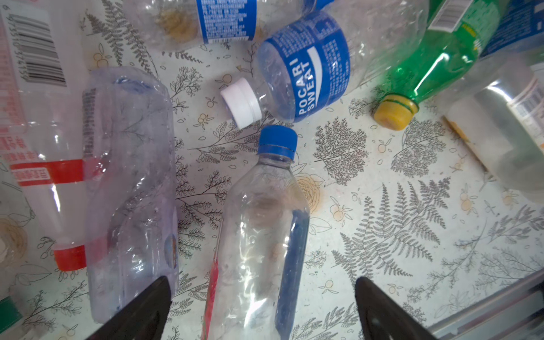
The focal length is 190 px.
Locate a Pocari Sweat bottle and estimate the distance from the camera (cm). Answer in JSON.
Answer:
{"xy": [306, 74], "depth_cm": 12.5}

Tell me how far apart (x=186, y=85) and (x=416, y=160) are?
0.809ft

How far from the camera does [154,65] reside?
6.69 inches

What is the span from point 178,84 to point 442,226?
0.311 metres

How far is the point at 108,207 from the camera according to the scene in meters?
0.129

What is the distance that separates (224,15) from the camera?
134mm

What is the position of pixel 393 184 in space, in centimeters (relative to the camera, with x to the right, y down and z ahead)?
(13.9, 0.6, 20.5)

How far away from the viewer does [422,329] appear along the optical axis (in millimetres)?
64

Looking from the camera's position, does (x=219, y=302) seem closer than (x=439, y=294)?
Yes

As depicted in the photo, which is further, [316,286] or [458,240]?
[458,240]

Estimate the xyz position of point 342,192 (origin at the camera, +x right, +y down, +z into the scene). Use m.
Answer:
(0.081, 0.013, 0.197)

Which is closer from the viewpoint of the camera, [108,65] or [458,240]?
[108,65]

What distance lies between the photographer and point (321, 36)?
0.124 metres

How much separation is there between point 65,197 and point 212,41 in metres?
0.150

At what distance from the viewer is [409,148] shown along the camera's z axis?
20.6cm

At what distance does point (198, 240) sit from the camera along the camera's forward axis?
0.179 metres

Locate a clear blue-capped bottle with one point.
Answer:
(262,229)

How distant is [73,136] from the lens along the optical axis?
0.128 metres

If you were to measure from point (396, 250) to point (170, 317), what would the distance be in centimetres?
23.7
